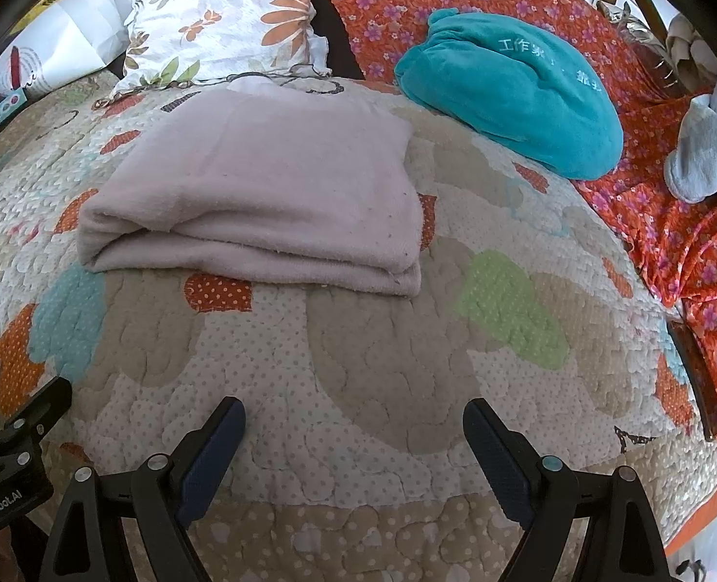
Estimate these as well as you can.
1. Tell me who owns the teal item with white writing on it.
Can't tell from the photo.
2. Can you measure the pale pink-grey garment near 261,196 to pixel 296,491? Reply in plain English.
The pale pink-grey garment near 261,196 and pixel 296,491 are 5.4 inches apart.
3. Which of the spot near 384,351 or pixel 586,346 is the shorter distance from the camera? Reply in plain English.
Of the spot near 384,351 and pixel 586,346, the one in front from the camera's view is the spot near 384,351.
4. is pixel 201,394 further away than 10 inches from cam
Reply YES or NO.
NO
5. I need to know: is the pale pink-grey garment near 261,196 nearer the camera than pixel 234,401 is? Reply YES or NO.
NO
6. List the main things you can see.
There's a patterned quilt, a folded pale pink cloth, a teal bundle with white writing, a floral pillow, a red floral cloth and black gripper fingers.
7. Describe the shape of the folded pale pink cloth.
It is roughly rectangular, with soft, rounded folds.
